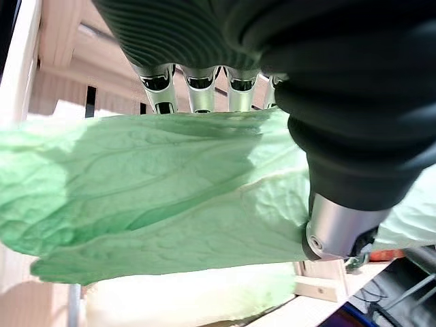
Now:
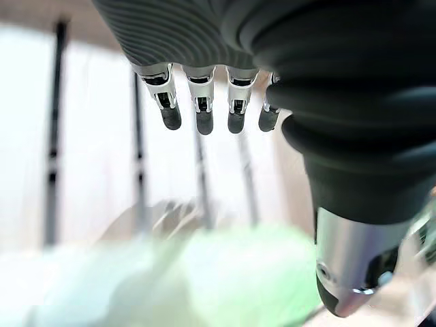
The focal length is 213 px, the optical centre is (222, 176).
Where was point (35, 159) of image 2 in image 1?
hidden
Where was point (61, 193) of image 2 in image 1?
hidden
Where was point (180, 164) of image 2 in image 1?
hidden
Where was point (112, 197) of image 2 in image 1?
hidden
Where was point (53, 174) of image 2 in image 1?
hidden
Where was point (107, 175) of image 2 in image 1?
hidden
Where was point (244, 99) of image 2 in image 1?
moved
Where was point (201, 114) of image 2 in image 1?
moved
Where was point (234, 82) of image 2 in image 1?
on the gripper
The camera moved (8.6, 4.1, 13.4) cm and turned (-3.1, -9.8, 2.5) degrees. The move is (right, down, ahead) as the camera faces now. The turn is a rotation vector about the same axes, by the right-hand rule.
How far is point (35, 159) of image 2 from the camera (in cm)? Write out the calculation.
In image 1: hidden, so can't triangulate
Depth by eye: about 21.5 cm
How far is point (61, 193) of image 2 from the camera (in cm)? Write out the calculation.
In image 1: hidden, so can't triangulate
Depth by eye: about 22.1 cm
